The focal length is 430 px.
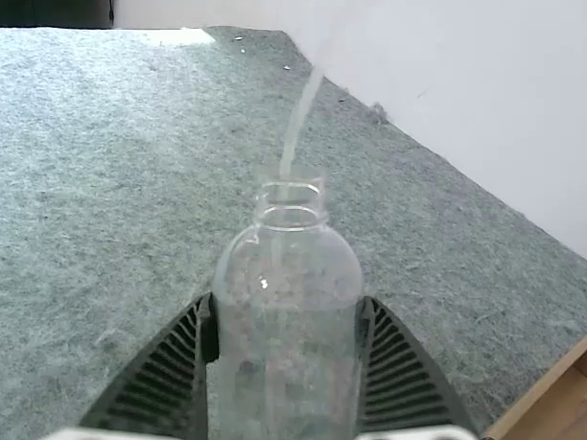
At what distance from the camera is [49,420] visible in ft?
0.66

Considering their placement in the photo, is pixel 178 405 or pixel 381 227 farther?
pixel 381 227

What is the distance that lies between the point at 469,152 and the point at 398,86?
108 millimetres

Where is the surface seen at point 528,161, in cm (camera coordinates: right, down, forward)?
(21.9, -5.4, 39.7)

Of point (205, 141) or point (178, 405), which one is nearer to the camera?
point (178, 405)

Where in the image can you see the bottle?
[287,298]

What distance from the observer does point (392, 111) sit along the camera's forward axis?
1.609 ft

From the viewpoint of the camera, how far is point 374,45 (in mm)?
484

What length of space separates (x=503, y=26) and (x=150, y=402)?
1.376ft

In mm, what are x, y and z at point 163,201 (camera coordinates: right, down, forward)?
(-94, -13, 318)

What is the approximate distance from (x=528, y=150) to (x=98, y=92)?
0.40 m

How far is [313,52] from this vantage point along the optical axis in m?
0.56

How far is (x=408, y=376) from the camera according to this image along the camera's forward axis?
0.09 metres

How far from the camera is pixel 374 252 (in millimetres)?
328

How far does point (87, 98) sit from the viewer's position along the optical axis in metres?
0.39

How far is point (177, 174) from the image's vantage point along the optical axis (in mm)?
341

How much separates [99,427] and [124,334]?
17.4cm

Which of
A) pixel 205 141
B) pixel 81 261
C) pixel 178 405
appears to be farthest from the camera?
pixel 205 141
